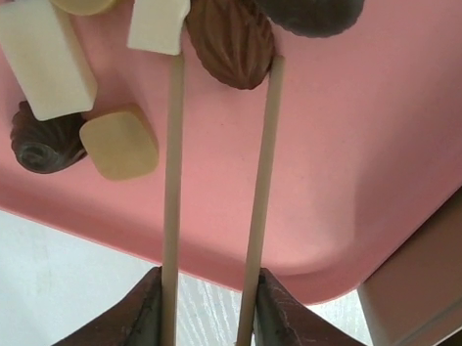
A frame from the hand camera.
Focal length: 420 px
**Question:** Please state how far the white block at (31, 27) has to travel left/right, up/down and forward/back, in directions relative to the camera, to get to the pink tray at (412, 91). Give it in mm. No need to be exact.
**Answer:** right 126 millimetres / down 12 millimetres / forward 24 millimetres

**Question:** Work out the camera-relative left/right, up/down and forward/back move that takes the chocolate at (228, 24) to the spot where the pink tray at (412, 91) is. Give it in mm. No need to be exact.
**Answer:** right 67 millimetres / down 11 millimetres / forward 26 millimetres

